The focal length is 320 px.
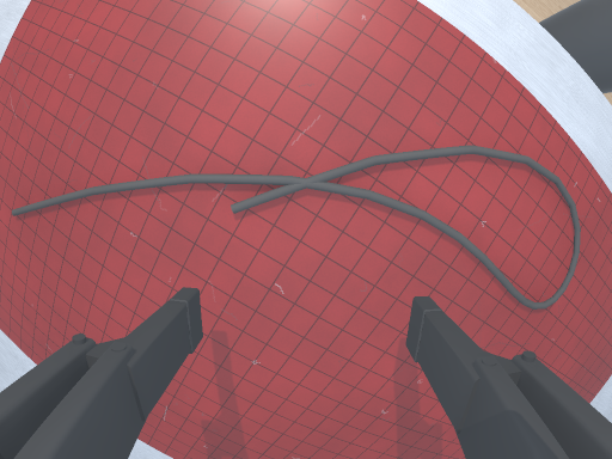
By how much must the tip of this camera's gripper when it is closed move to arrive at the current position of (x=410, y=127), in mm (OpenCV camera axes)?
(51, -88, 13)

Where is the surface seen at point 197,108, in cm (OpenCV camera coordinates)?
(-5.3, -5.9, 14.1)

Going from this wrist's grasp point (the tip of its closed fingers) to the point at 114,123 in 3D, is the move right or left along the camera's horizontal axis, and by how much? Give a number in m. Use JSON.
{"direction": "left", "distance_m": 0.102}

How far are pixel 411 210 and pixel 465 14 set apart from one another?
115mm

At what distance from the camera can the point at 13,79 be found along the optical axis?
134 millimetres

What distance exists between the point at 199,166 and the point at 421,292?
0.430ft

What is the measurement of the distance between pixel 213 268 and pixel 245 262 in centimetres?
1.8

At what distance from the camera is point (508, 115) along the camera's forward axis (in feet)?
0.457

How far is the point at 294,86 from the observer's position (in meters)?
0.139

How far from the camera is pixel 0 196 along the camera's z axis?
5.91 inches

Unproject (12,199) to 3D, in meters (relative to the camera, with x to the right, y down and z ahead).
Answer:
(-0.200, -0.021, 0.150)

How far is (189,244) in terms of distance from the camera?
15.5cm

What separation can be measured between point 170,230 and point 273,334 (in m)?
0.077

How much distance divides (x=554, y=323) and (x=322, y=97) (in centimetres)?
20.7

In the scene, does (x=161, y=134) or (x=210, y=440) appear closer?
(x=161, y=134)

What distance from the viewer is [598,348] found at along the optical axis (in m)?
0.171

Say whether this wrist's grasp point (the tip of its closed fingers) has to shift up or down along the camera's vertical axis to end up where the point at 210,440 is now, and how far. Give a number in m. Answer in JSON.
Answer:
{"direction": "down", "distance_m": 0.112}

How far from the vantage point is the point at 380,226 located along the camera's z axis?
0.500 ft

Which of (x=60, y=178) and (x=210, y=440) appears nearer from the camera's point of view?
(x=60, y=178)

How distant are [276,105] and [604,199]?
0.719 feet

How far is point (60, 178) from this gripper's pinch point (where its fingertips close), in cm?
16.2

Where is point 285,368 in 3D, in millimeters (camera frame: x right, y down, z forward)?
(-12, 80, 169)

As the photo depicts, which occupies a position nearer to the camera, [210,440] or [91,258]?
[91,258]

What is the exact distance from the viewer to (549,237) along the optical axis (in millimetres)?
153

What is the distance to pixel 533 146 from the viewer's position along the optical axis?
0.467 feet
